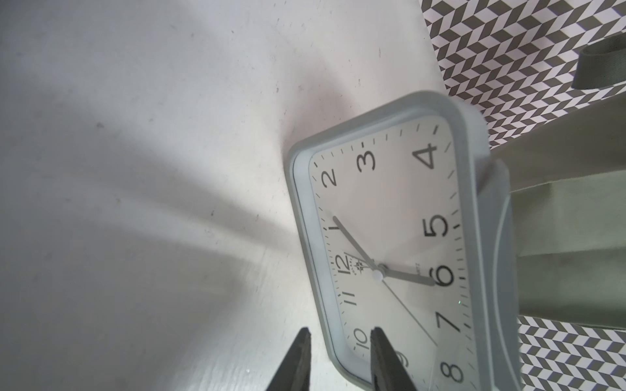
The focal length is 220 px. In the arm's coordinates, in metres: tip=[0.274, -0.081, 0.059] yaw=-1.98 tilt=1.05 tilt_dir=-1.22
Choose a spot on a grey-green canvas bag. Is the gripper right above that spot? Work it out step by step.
Grey-green canvas bag: at (568, 219)
Where the gripper would land: (265, 309)
Error right in the picture: about 0.314 m
Error up in the picture: about 0.060 m
Picture right, in the arm's axes = (cos(yaw), sin(yaw)) = (cos(-1.98), sin(-1.98)) = (-0.398, -0.917)
Picture up, in the arm's axes = (-sin(yaw), cos(yaw)) = (0.917, -0.398)
Move = error right * picture right + error up * picture up = 0.314 * (-0.398, -0.917) + 0.060 * (0.917, -0.398) = (-0.070, -0.312) m
Target = tip + move = (0.274, -0.081) + (-0.070, -0.312) = (0.204, -0.393) m
Distance to move = sqrt((-0.070)^2 + (-0.312)^2) = 0.320 m
Lined up (within 0.02 m)? 0.320 >= 0.02, so no
